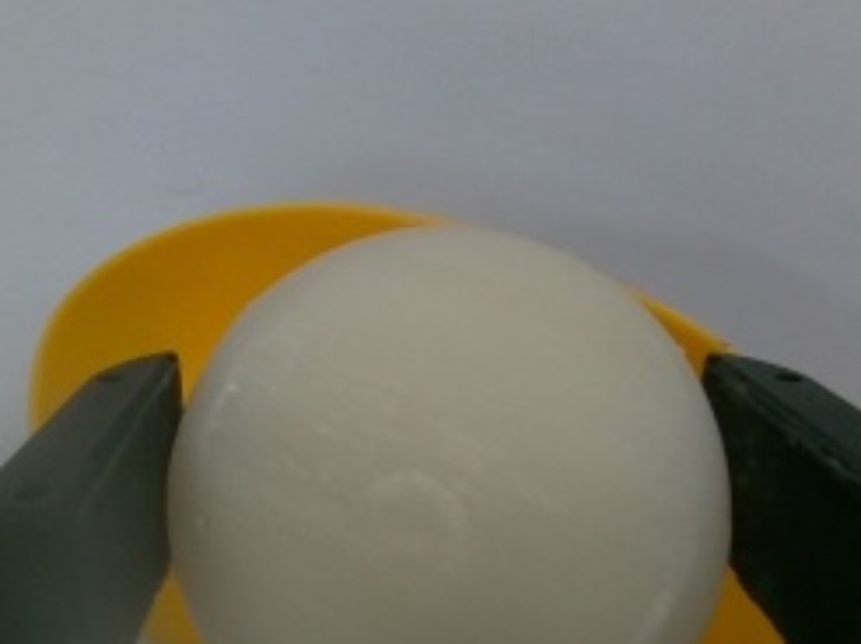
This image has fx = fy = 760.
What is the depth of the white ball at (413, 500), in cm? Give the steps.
True size ≈ 6.1 cm
Edges: (173, 500), (726, 500)
Size in pixels = 726 - 173 = 553 px
Distance = focal length * true size / size in pixels = 760 * 6.1 / 553 = 8.4 cm
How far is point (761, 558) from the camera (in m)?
0.08
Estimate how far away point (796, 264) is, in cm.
16.5
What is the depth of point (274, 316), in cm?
8.6
